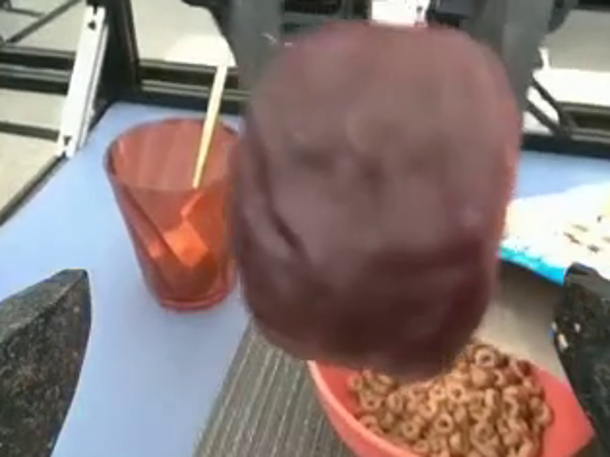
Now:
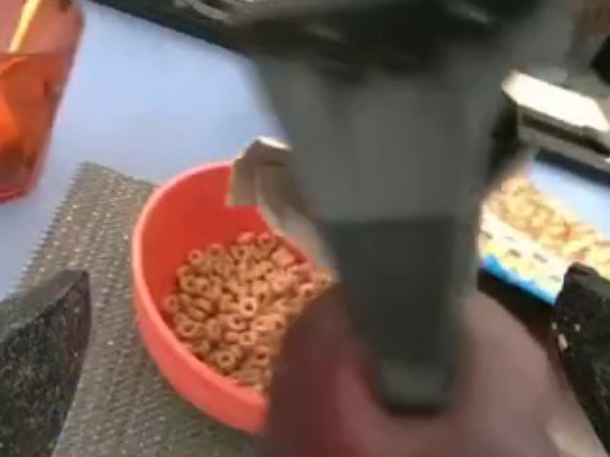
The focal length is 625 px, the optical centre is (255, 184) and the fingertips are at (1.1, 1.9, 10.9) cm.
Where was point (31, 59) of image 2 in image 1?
[209, 190]
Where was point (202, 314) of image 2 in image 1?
[384, 388]
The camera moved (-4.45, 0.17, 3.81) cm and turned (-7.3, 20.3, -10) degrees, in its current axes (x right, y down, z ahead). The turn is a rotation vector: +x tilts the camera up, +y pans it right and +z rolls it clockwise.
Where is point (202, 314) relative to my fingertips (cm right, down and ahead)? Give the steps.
Match in image 1: (384, 388)
Lens distortion: small
Corrected for the turn = (384, 388) rotated by (7.3, -20.3, 10) degrees = (131, 302)
Disparity in x = 131 - 202 = -71 px
Pixels from centre = 131 - 255 = -124 px
Depth = (focal length × move right - pixels from centre × move ahead) / disparity = (625 × (-4.45) - (-124) × 3.81) / (-71) = (-2781.25 - (-472.44)) / (-71) = -2308.81 / (-71) = 32.5 cm
Right of the camera = (x - centre x) × depth / focal length = (202 - 255) × 32.5 / 625 = -2.8 cm
Down from the camera = (y - centre y) × depth / focal length = (314 - 184) × 32.5 / 625 = 6.8 cm
From the fingertips = (right, down, depth) - fingertips = (-2.8, 6.8, 32.5) - (1.1, 1.9, 10.9) = (-3.9, 4.9, 21.6) cm
Is that point where the fingertips would close? no
